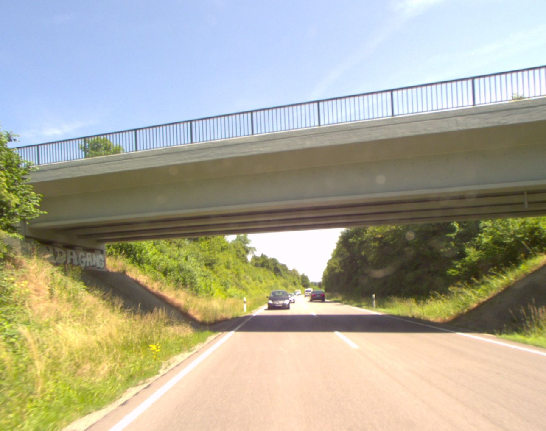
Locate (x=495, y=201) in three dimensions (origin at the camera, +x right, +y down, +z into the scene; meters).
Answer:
(8.66, -0.47, 15.30)

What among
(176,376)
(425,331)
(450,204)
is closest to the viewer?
(176,376)

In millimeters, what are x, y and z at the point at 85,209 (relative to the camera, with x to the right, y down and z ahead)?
(-8575, -189, 18241)

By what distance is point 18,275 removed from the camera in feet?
39.6

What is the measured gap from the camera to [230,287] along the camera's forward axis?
5148 cm

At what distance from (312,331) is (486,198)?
28.5ft

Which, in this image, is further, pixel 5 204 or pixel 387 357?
pixel 5 204

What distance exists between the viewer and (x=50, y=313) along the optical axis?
12.4m

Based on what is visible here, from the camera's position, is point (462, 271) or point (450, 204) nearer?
point (450, 204)

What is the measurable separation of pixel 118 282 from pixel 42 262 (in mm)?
7116

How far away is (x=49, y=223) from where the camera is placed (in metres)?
18.6

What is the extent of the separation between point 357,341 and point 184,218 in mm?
9408

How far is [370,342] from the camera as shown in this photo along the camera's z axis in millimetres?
11244

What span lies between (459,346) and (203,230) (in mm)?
14571

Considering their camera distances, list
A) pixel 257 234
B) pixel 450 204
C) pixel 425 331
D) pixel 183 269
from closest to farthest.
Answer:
1. pixel 425 331
2. pixel 450 204
3. pixel 257 234
4. pixel 183 269

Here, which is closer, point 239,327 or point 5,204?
point 5,204

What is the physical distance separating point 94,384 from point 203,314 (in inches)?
775

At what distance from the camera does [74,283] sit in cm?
1666

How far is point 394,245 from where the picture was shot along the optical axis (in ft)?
117

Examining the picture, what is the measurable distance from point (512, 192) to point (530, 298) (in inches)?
275

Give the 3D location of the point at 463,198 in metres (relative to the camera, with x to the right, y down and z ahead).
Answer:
(7.66, -0.62, 15.85)

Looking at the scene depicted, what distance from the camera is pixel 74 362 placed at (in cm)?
713

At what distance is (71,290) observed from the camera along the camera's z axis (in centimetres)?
1412
